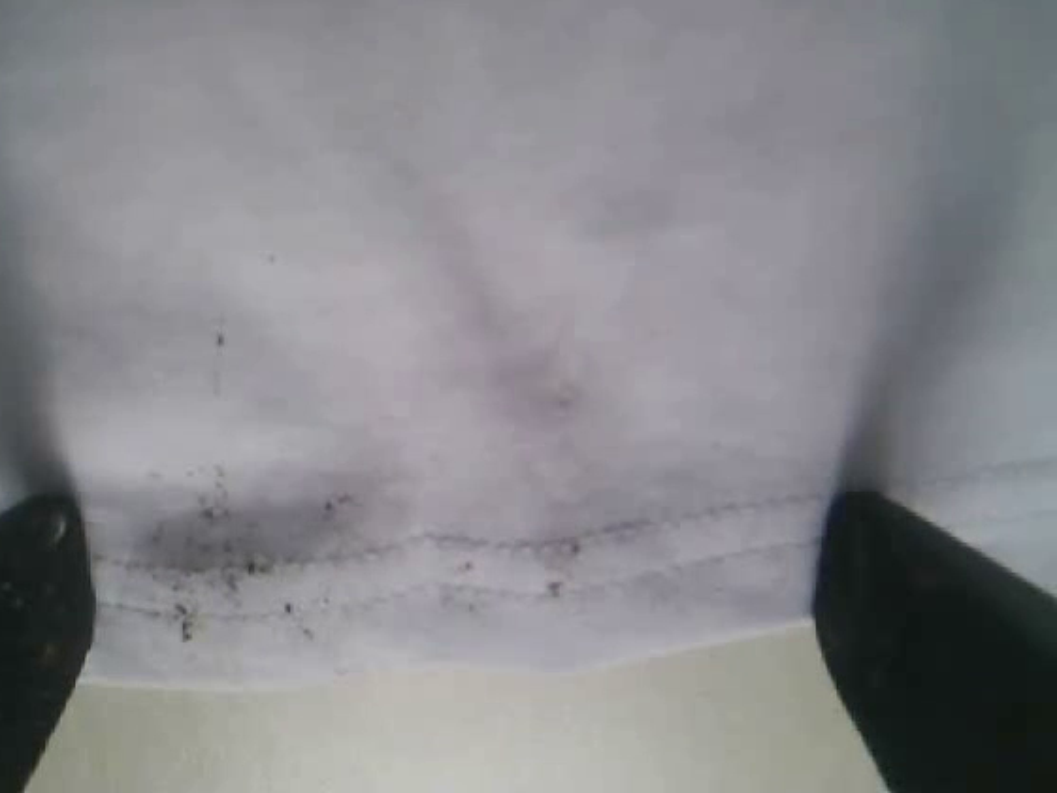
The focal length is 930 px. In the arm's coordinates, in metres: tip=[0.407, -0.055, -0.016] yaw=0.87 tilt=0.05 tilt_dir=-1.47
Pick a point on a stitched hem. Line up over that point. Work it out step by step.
Stitched hem: pixel (455, 588)
Spot straight below the gripper: (463, 554)
Gap right in the picture ≈ -0.001 m
Gap up in the picture ≈ -0.005 m
Picture right, in the arm's axes = (cos(yaw), sin(yaw)) = (cos(0.87), sin(0.87)) = (0.645, 0.764)
Picture up, in the arm's axes = (-sin(yaw), cos(yaw)) = (-0.764, 0.645)
Move = gap right · picture right + gap up · picture up = -0.001 · (0.645, 0.764) + (-0.005) · (-0.764, 0.645) = (0.003, -0.004) m
Goal = tip + move = (0.407, -0.055) + (0.003, -0.004) = (0.410, -0.059) m
Length of the move = √(0.003² + (-0.004)²) = 0.005 m
Lined up before moving (within 0.02 m)? 0.005 < 0.02, so yes
